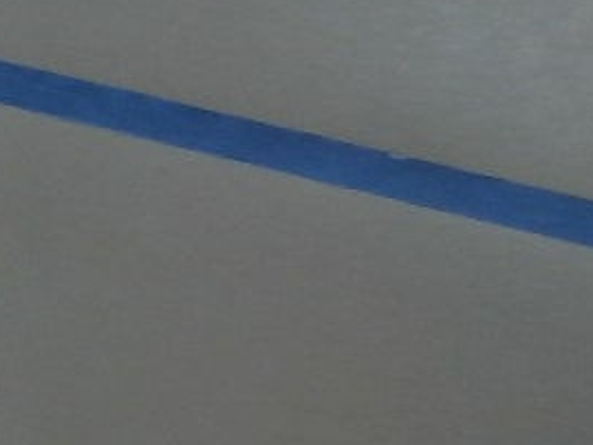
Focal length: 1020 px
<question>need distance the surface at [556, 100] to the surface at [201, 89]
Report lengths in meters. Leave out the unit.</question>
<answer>0.078</answer>
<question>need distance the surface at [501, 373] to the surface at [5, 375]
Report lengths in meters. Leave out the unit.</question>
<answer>0.106</answer>
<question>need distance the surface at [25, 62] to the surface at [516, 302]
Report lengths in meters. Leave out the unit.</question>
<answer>0.121</answer>
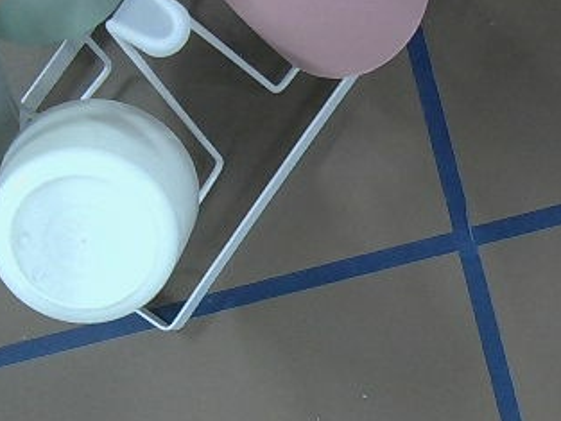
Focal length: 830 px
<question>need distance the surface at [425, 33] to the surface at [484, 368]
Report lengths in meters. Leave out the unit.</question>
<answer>0.172</answer>
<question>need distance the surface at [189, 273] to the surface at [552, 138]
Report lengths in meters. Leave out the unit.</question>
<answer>0.196</answer>
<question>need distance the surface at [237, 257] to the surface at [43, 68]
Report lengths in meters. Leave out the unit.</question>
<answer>0.138</answer>
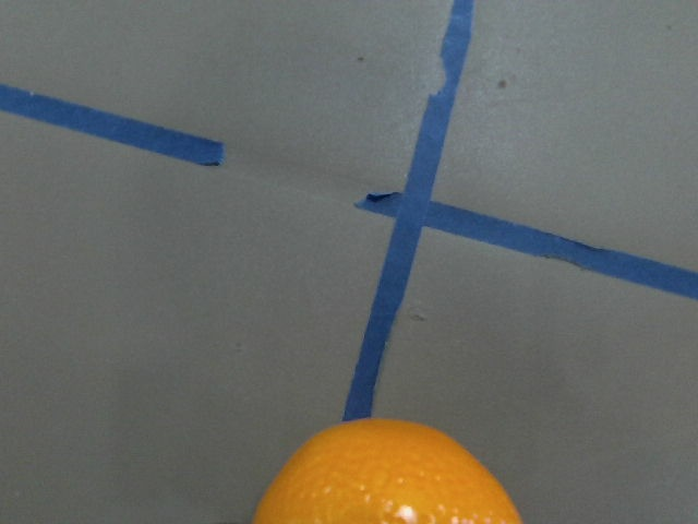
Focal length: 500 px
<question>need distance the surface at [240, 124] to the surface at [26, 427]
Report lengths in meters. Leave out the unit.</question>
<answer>0.127</answer>
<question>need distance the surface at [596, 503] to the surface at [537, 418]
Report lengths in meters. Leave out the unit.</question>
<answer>0.034</answer>
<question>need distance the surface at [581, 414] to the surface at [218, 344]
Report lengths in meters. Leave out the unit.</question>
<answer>0.128</answer>
